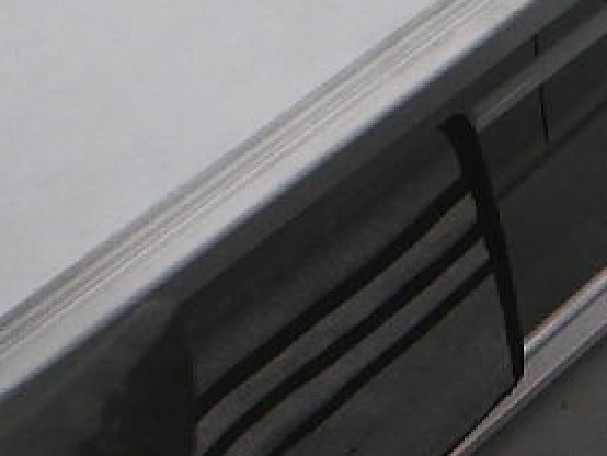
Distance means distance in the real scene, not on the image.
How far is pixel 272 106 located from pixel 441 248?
18.3cm

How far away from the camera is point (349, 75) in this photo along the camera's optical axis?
31.8 cm

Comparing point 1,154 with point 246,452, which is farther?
point 246,452

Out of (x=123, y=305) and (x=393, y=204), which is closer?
(x=123, y=305)

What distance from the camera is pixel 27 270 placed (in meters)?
0.302

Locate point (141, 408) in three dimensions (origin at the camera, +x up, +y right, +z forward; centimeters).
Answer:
(-1.5, -1.3, 9.8)

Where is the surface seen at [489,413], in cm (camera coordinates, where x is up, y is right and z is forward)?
(-11.4, 11.6, 68.3)

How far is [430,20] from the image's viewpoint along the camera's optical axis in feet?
1.053

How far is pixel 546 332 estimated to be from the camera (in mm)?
673

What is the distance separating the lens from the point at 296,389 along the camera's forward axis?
1.580ft

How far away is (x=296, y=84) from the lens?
1.027 feet

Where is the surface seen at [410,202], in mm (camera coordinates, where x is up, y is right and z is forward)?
(10, 43, 441)

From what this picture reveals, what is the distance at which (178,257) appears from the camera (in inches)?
12.35

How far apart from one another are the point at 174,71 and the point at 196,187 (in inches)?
1.34

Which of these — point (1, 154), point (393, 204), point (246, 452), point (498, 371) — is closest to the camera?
point (1, 154)

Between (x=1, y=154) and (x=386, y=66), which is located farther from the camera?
(x=386, y=66)

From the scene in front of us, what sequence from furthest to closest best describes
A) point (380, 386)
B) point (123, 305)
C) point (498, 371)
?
point (498, 371) → point (380, 386) → point (123, 305)

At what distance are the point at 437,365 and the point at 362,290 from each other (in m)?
0.113

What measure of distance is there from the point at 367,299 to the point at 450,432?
19.6 cm

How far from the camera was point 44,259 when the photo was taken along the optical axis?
0.303 metres

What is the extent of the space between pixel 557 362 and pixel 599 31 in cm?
29.9

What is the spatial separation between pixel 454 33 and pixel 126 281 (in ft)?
0.390

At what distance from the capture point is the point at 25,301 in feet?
1.000
